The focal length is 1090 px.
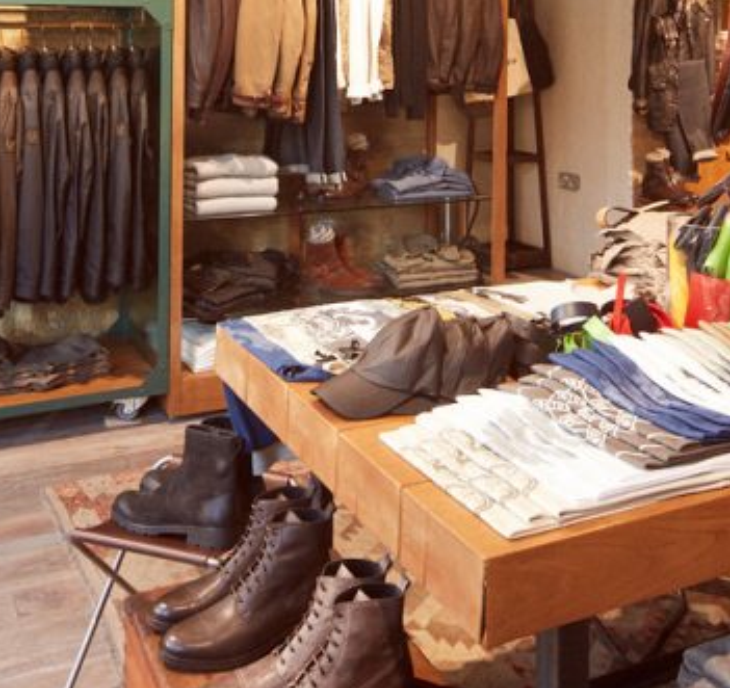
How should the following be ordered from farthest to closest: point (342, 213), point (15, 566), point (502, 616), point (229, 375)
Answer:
point (342, 213)
point (15, 566)
point (229, 375)
point (502, 616)

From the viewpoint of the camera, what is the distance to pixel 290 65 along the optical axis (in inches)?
167

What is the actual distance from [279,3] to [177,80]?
1.75ft

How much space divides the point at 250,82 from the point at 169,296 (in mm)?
874

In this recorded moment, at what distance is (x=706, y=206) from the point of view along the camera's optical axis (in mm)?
2259

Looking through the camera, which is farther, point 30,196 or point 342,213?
point 342,213

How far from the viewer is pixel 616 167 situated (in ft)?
20.3

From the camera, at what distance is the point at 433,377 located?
5.45 feet

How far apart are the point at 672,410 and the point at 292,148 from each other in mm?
3219

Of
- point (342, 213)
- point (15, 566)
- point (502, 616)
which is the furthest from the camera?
point (342, 213)

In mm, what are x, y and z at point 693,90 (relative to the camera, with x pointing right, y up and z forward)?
(1731, 1337, 5773)

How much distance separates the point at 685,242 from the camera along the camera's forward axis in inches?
81.1

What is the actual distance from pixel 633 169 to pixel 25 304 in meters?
3.39

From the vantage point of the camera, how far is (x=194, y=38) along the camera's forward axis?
405 centimetres

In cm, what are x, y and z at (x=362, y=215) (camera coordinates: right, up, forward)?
(-1, 59, 498)

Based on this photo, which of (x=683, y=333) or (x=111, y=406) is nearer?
(x=683, y=333)

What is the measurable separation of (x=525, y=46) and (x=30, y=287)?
3.78m

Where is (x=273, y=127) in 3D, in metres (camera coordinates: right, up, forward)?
(-0.38, 0.90, 4.56)

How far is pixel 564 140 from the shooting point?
22.1 ft

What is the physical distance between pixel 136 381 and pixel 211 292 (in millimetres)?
470

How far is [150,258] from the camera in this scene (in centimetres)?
418

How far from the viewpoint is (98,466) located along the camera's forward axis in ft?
12.1
